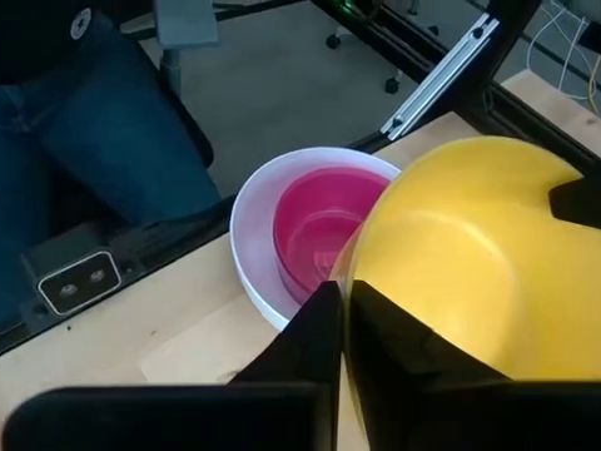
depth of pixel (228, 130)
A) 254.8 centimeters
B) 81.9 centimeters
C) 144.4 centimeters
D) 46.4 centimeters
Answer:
C
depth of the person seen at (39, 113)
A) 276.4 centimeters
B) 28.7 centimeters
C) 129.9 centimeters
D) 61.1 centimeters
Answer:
D
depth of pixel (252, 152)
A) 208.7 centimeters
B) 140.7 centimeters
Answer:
B
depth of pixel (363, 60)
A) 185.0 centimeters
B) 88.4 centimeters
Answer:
A
